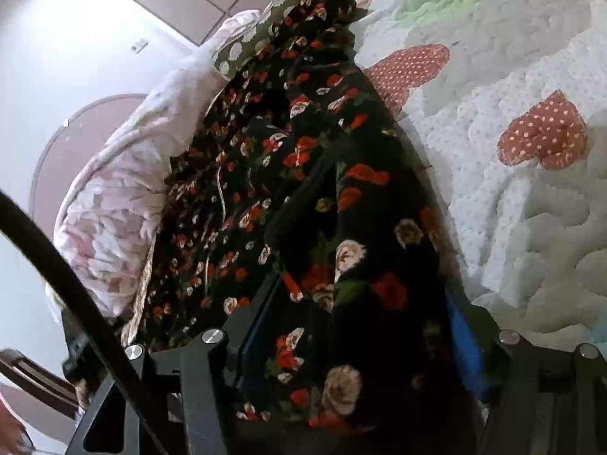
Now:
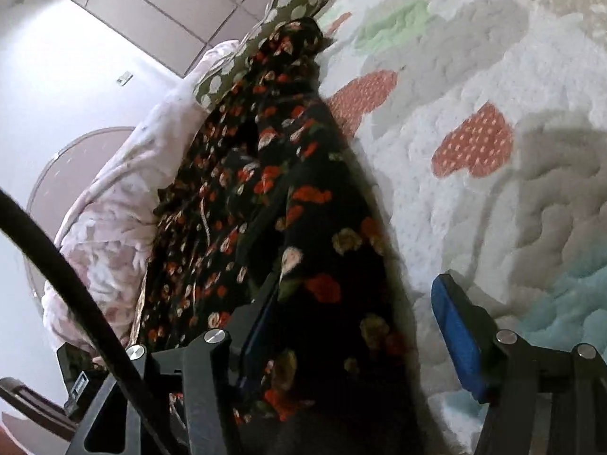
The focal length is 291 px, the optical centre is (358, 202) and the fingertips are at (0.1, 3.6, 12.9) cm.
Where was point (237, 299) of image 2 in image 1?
[257, 285]
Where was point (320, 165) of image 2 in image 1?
[372, 140]
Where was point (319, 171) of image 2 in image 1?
[372, 147]
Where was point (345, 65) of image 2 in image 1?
[385, 36]
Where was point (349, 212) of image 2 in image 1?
[409, 197]
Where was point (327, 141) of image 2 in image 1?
[377, 114]
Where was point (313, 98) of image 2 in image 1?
[350, 67]
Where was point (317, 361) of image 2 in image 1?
[379, 379]
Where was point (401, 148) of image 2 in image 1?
[459, 129]
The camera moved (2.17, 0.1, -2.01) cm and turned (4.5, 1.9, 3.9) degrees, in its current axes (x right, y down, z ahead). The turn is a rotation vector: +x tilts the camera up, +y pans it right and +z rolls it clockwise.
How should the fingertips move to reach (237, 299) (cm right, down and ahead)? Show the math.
In image 1: (257, 285)
Lens distortion: too large to triangulate
Estimated depth: about 19.5 cm
Right of the camera: about -9.0 cm
Down from the camera: about 7.3 cm
Offset = (right, down, depth) - fingertips = (-9.0, 7.3, 19.5) - (0.1, 3.6, 12.9) = (-9.1, 3.7, 6.6) cm
Would the fingertips close on that exact spot? no
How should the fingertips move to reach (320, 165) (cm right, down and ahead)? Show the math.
In image 1: (372, 140)
Lens distortion: small
Corrected for the turn = (372, 140) rotated by (-4.5, -1.9, -3.9) degrees = (359, 163)
Disparity in x = 359 - 320 = 39 px
Pixels from centre = 359 - 358 = 1 px
Depth = (focal length * move right - pixels from centre * move ahead) / disparity = (291 * 2.17 - 1 * (-2.01)) / 39 = (631.47 - (-2.01)) / 39 = 633.48 / 39 = 16.2 cm
Right of the camera = (x - centre x) * depth / focal length = (320 - 358) * 16.2 / 291 = -2.1 cm
Down from the camera = (y - centre y) * depth / focal length = (165 - 202) * 16.2 / 291 = -2.1 cm
Offset = (right, down, depth) - fingertips = (-2.1, -2.1, 16.2) - (0.1, 3.6, 12.9) = (-2.2, -5.7, 3.3) cm
Would the fingertips close on that exact spot? no
